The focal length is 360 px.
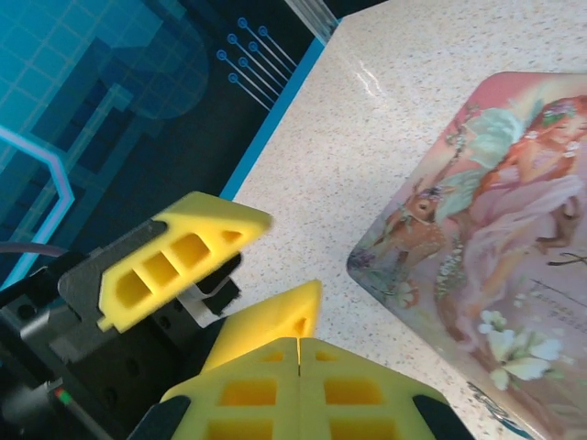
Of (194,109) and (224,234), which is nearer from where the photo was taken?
(224,234)

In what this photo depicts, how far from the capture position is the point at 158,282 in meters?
0.119

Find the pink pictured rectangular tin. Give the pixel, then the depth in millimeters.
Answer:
[486, 248], 197 millimeters

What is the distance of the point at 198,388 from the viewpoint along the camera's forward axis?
6.6 centimetres

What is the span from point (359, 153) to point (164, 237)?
36.7 cm

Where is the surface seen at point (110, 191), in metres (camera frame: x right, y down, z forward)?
(-0.307, -0.054, 0.594)

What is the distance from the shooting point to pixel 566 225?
0.576 ft

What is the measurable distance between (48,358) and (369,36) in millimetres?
611

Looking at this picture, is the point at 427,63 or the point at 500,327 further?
the point at 427,63

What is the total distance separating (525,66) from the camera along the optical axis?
13.45 inches

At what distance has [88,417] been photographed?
0.400 ft

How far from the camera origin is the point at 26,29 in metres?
0.495

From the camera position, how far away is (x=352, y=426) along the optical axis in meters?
0.059

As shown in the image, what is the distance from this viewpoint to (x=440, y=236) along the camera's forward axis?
219 millimetres

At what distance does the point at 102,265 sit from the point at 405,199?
0.196 m

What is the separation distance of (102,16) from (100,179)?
247 mm

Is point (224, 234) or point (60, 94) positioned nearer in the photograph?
point (224, 234)

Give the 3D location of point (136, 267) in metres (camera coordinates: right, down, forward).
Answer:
(-0.052, 0.014, 0.116)
